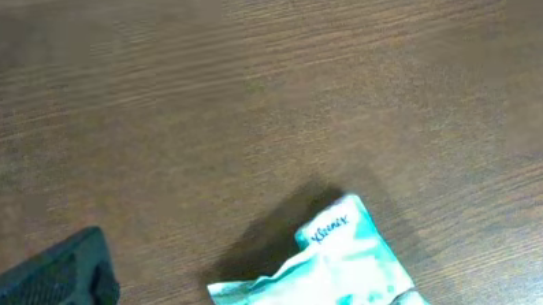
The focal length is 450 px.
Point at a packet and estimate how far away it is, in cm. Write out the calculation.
Location: (368, 275)
Edge pixels: (331, 274), (383, 241)
Apparent span = √((383 - 331)² + (274 - 241)²) = 62 px
True span ≈ 4.2 cm
Distance = focal length × true span / apparent span = 450 × 4.2 / 62 = 30.5 cm
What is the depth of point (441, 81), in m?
0.374
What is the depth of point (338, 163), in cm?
34.8
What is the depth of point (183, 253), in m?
0.321
